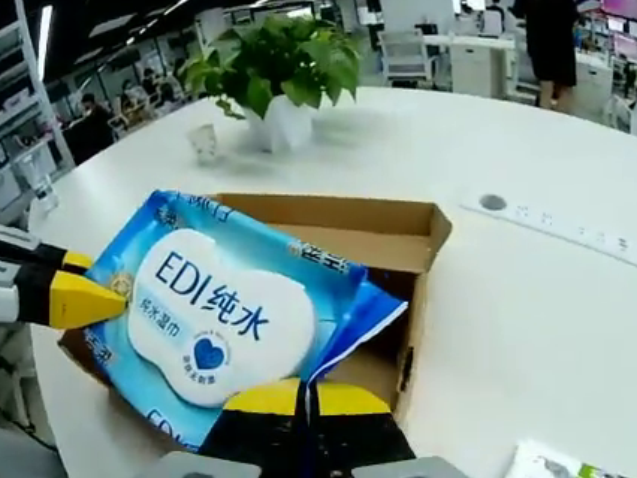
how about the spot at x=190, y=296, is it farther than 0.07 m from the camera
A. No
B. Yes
B. Yes

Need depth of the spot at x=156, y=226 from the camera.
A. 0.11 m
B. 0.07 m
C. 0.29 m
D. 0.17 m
D. 0.17 m

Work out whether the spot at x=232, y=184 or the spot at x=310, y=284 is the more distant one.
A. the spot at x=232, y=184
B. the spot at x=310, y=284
A. the spot at x=232, y=184

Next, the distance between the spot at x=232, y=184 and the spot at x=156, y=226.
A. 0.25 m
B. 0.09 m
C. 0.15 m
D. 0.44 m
D. 0.44 m

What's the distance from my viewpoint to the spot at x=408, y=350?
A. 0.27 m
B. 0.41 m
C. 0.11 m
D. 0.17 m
D. 0.17 m

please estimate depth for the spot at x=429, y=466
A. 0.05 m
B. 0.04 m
A. 0.05 m

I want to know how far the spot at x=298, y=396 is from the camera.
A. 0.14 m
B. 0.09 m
B. 0.09 m

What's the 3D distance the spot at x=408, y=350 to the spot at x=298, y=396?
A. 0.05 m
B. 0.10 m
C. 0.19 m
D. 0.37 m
B. 0.10 m

